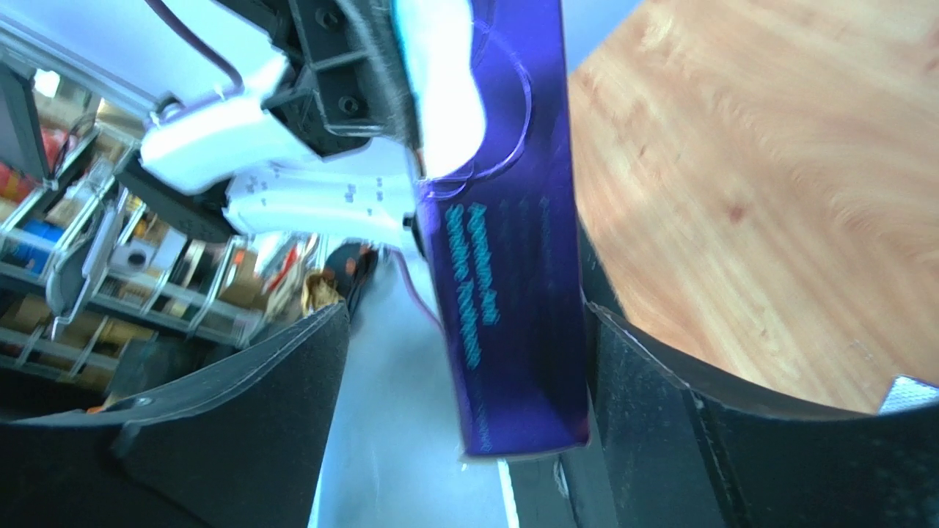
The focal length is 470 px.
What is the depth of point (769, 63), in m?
0.399
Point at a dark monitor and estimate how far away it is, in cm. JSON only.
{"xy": [31, 160], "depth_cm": 63.3}
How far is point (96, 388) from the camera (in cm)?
390.0
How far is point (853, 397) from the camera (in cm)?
26.2
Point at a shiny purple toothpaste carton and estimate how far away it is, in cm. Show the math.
Location: (497, 211)
Endpoints: (422, 233), (576, 222)
Size in the image = √((576 − 422)² + (233 − 222)²) = 154 px
Actual size ≈ 3.9 cm
Depth = focal length × actual size ÷ size in the image = 470 × 3.9 ÷ 154 = 11.9 cm
